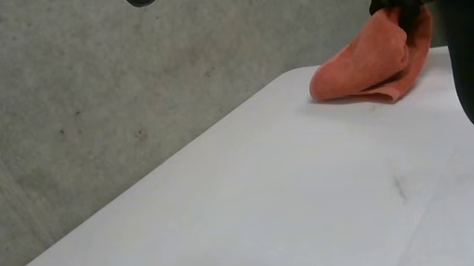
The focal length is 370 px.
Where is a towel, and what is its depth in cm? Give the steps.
Pixel: (381, 63)
Edges: (346, 96), (429, 13)
Apparent span = sqrt((429 - 346)^2 + (96 - 13)^2) = 117 px
Real span: about 20.0 cm
Distance from the camera = focal length * real span / apparent span = 370 * 20.0 / 117 = 63.2 cm
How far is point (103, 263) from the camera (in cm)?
48.1
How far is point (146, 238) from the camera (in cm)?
49.6
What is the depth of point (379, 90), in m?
0.614
